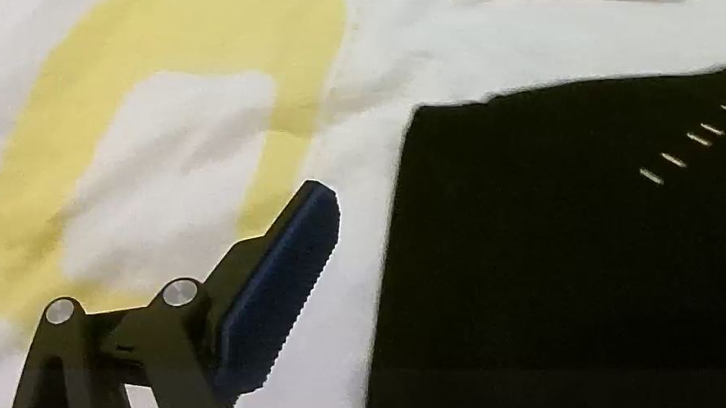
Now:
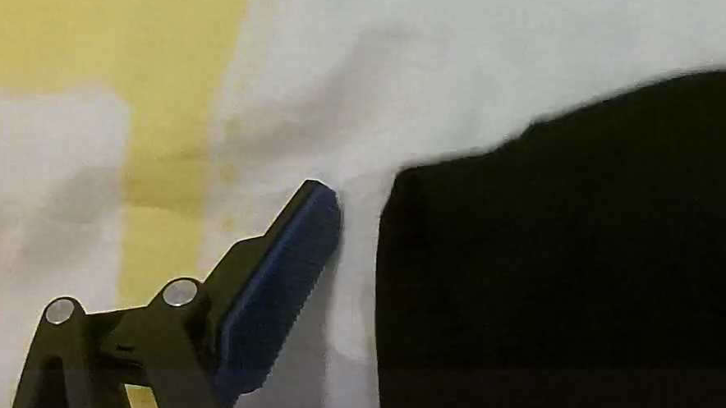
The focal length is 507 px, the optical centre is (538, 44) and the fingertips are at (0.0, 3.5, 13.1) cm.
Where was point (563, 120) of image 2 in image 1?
[509, 96]
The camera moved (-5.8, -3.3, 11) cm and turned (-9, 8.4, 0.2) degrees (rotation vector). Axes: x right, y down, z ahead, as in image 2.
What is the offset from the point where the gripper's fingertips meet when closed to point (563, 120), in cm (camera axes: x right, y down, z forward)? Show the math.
Same point in image 1: (509, 96)
Lens distortion: small
Without the rotation = (509, 96) rotated by (9, -8.4, -0.2) degrees = (433, 16)
Disparity in x = 433 - 563 = -130 px
Pixels from centre = 433 - 538 = -105 px
Depth = (focal length · move right - pixels from centre · move ahead) / disparity = (507 · (-5.8) - (-105) · 11) / (-130) = (-2940.6 - (-1155)) / (-130) = -1785.6 / (-130) = 13.7 cm
Right of the camera = (x - centre x) · depth / focal length = (563 - 538) · 13.7 / 507 = 0.7 cm
Down from the camera = (y - centre y) · depth / focal length = (120 - 44) · 13.7 / 507 = 2.1 cm
Offset = (right, down, depth) - fingertips = (0.7, 2.1, 13.7) - (0.0, 3.5, 13.1) = (0.7, -1.4, 0.6) cm
Is that point where the fingertips would close? maybe
